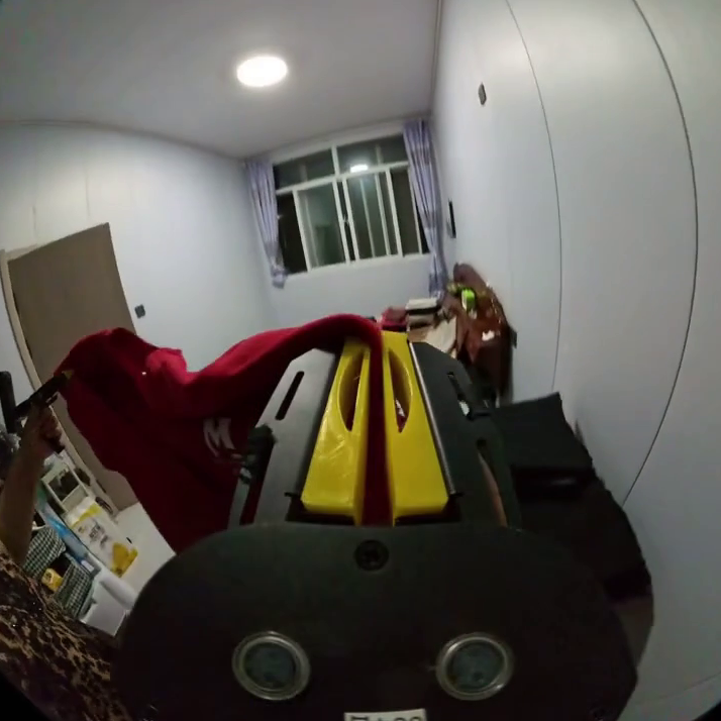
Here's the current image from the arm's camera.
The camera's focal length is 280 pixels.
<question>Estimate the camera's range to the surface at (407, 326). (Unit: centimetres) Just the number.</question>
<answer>234.1</answer>
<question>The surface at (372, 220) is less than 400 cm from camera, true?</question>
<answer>yes</answer>
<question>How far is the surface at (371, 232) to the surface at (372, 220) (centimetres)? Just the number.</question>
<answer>15.2</answer>
